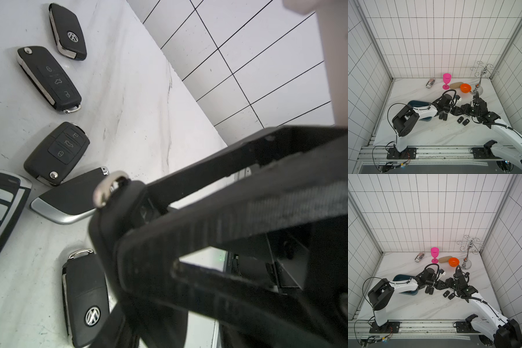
Q: How far away from the viewer does point [3, 67] sit? I need it in meters.
A: around 0.188 m
Q: Tell me how far into the scene point [14, 332] sits, measured from the camera. I need it in meters.
A: around 0.139 m
Q: How far back from the lens is point [191, 90]? I need it in meters.
A: around 0.500 m
Q: For my depth test, please say which of point [166, 71] and point [207, 87] is the farther object.
A: point [207, 87]
Q: Please verify whether the lens is less than 0.2 m from point [229, 96]. Answer yes or no.
A: no
